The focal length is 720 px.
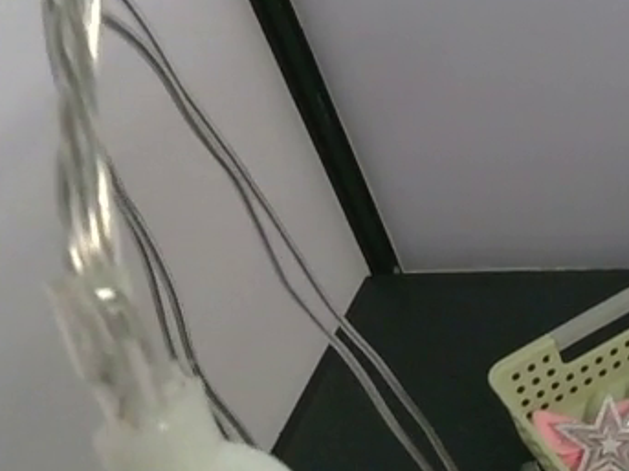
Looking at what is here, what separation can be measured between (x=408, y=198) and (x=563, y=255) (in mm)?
193

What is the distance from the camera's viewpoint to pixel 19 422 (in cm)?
50.4

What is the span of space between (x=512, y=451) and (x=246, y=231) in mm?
327

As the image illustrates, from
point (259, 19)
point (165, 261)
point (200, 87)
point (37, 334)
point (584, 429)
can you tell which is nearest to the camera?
point (37, 334)

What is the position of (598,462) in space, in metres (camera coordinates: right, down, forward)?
(0.223, 0.178, 0.548)

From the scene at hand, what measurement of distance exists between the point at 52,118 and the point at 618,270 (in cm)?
55.9

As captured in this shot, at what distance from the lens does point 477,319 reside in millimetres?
759

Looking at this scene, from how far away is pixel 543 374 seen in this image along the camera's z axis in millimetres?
586

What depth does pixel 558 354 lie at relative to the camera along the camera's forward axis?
584mm

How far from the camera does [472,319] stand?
2.502 feet

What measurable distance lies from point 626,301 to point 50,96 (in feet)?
1.58

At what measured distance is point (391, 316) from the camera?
0.82 m

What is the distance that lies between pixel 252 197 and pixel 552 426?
0.36m

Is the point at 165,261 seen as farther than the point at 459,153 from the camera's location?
No

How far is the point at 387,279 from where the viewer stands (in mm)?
884

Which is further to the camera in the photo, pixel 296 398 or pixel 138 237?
pixel 296 398

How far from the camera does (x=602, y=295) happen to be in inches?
28.05

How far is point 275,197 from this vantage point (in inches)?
30.49

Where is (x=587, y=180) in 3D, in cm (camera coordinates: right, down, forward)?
(28.7, -5.7, 74.6)

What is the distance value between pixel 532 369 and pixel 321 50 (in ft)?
1.34

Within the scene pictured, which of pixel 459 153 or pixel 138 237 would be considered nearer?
pixel 138 237

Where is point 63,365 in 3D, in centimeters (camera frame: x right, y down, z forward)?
(-18.6, 9.7, 53.7)

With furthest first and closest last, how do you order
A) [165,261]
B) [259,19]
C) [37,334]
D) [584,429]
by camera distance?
[259,19]
[165,261]
[584,429]
[37,334]
